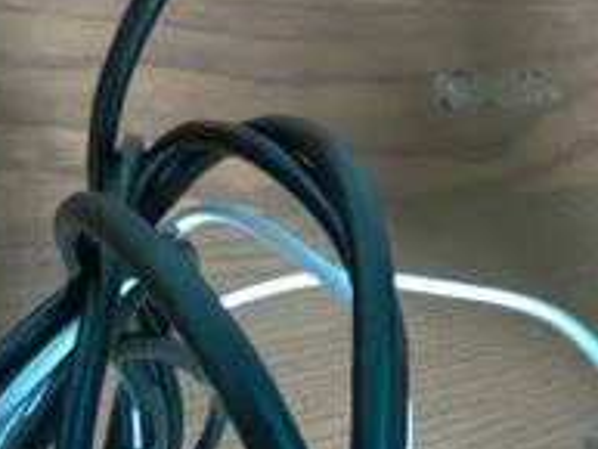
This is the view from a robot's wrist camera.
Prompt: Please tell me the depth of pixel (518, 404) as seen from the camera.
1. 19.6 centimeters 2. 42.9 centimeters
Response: 2

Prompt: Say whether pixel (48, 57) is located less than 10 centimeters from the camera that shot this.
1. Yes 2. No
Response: 2

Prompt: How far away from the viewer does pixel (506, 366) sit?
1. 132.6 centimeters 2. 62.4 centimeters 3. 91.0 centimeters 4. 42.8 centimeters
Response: 4

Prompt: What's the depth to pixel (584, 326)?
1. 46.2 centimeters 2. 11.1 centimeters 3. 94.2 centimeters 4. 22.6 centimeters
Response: 1

